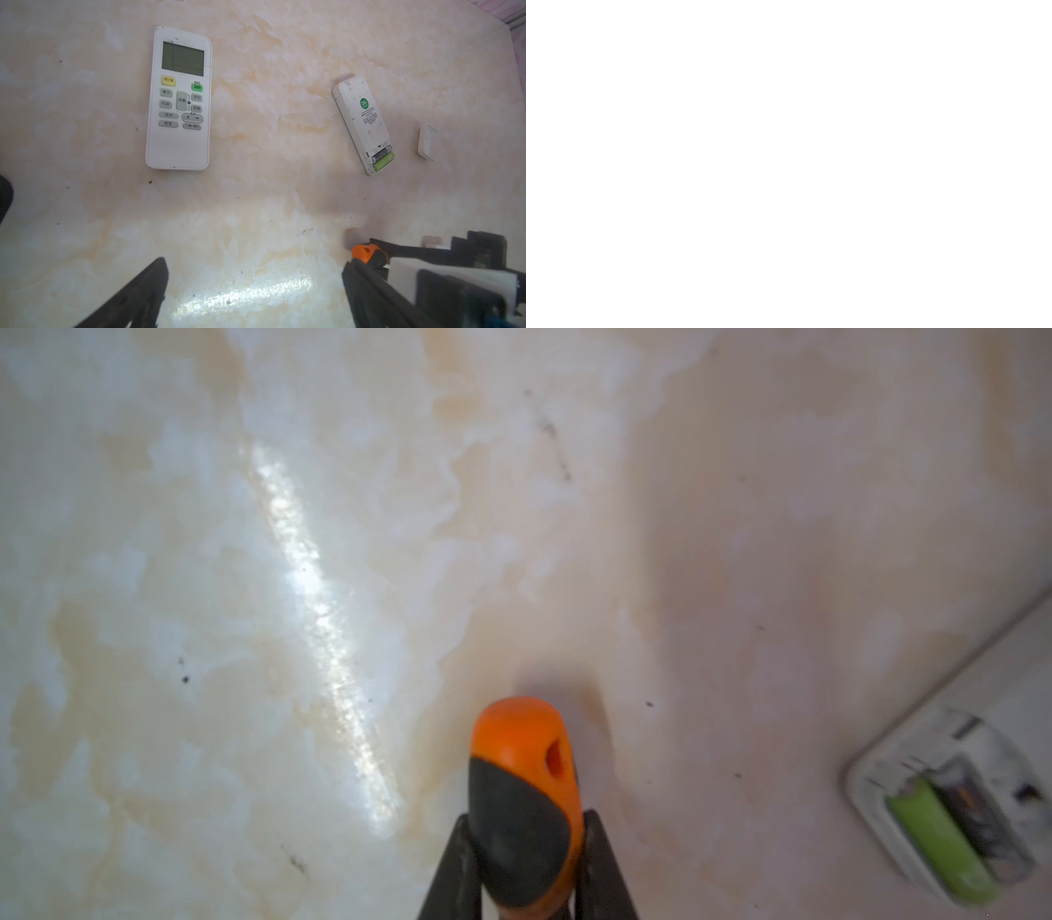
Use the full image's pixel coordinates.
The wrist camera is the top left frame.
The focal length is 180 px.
What's the grasp width for the white remote control located at column 362, row 119? Roughly is fine.
Approx. 5 cm
Tell me the actual length of the white remote control located at column 362, row 119. Roughly is fine.
Approx. 13 cm
